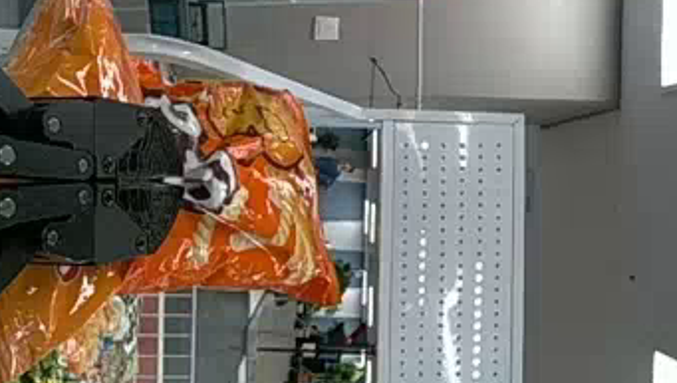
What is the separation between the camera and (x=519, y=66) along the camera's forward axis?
2.210 metres

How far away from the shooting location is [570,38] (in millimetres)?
2212

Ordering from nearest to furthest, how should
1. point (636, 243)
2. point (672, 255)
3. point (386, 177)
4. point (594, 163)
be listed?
1. point (386, 177)
2. point (672, 255)
3. point (636, 243)
4. point (594, 163)

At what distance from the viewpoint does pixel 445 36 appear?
2.212m

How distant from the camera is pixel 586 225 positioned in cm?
246.6

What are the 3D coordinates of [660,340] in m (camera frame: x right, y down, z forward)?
(1.403, 0.650, 1.912)

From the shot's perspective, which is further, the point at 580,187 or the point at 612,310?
the point at 580,187

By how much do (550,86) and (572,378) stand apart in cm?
168.0

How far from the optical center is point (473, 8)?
221.4 cm

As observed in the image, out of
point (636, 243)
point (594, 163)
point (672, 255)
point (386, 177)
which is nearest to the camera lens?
point (386, 177)

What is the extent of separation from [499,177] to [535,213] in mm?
2744

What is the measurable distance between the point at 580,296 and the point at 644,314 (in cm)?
49.8

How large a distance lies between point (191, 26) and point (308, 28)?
62.4 cm

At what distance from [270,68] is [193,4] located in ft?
1.707

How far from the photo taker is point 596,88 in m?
2.207

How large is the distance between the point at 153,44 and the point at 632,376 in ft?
8.255

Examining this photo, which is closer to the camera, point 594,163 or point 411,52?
point 411,52

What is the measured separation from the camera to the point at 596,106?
228.9cm

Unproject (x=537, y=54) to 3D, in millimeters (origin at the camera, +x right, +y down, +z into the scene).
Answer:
(1020, -707, 2210)

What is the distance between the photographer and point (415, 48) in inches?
86.97

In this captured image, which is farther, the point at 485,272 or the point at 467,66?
the point at 467,66

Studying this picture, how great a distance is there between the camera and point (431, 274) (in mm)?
578

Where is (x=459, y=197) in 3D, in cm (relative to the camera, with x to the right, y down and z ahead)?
(16.1, 0.8, 58.0)
